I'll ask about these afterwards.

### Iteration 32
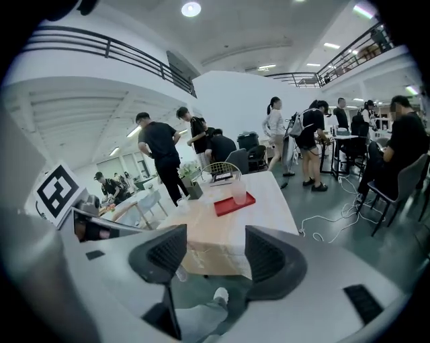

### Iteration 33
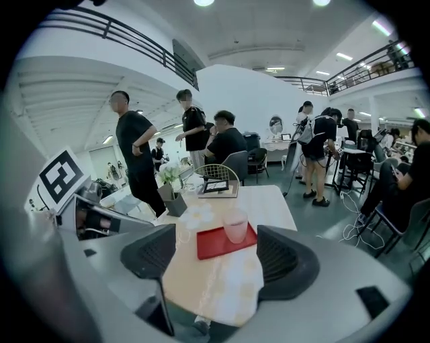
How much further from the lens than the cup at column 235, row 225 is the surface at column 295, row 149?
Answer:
Around 0.76 m.
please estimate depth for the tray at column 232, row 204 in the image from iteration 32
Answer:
Around 0.49 m.
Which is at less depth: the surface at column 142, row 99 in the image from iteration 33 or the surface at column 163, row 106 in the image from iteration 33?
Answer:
The surface at column 142, row 99 in the image from iteration 33.
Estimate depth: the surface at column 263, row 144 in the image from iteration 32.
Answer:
Around 2.70 m.
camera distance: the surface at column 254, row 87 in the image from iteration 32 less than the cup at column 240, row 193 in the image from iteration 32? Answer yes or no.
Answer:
No.
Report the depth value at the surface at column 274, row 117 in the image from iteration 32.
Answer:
Around 1.52 m.
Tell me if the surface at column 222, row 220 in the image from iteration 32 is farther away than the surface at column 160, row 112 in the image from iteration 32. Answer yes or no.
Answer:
No.
